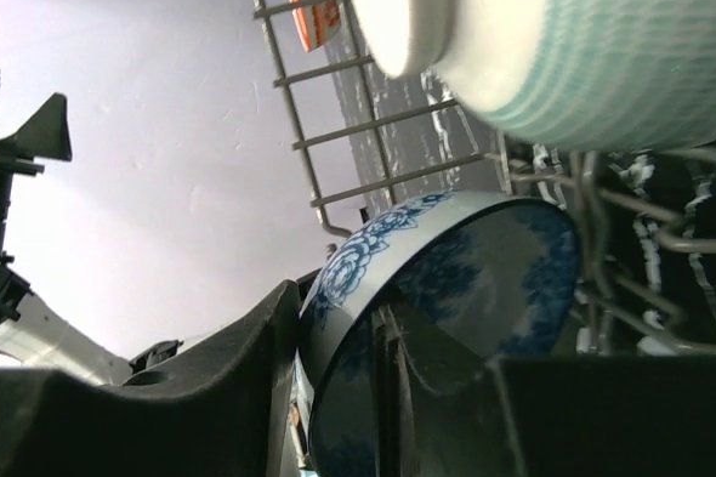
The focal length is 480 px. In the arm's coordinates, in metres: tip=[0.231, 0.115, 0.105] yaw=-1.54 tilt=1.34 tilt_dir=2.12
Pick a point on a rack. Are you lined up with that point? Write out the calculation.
Rack: at (598, 310)
Going straight down, the gripper lands at: (543, 230)
Gap right in the image ≈ 0.032 m
Gap up in the image ≈ -0.026 m
Image right, in the arm's axes = (cos(yaw), sin(yaw)) = (cos(-1.54), sin(-1.54)) = (0.031, -1.000)
Image up, in the arm's axes = (-sin(yaw), cos(yaw)) = (1.000, 0.031)
Move = gap right × image right + gap up × image up = 0.032 × (0.031, -1.000) + (-0.026) × (1.000, 0.031) = (-0.025, -0.033) m
Target = tip + move = (0.231, 0.115) + (-0.025, -0.033) = (0.206, 0.082) m
Length of the move = √((-0.025)² + (-0.033)²) = 0.041 m
Lined up (within 0.02 m)? 0.041 ≥ 0.02, so no
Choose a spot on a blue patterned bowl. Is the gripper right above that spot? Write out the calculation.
Blue patterned bowl: at (486, 261)
Going straight down, the gripper lands at: (543, 230)
Gap right in the image ≈ 0.005 m (measured in the arm's xy plane; from this camera angle, the point appears left of the landing spot)
Gap up in the image ≈ -0.015 m
Image right, in the arm's axes = (cos(yaw), sin(yaw)) = (cos(-1.54), sin(-1.54)) = (0.031, -1.000)
Image up, in the arm's axes = (-sin(yaw), cos(yaw)) = (1.000, 0.031)
Move = gap right × image right + gap up × image up = 0.005 × (0.031, -1.000) + (-0.015) × (1.000, 0.031) = (-0.015, -0.005) m
Target = tip + move = (0.231, 0.115) + (-0.015, -0.005) = (0.216, 0.110) m
Length of the move = √((-0.015)² + (-0.005)²) = 0.016 m
Lined up (within 0.02 m)? 0.016 < 0.02, so yes
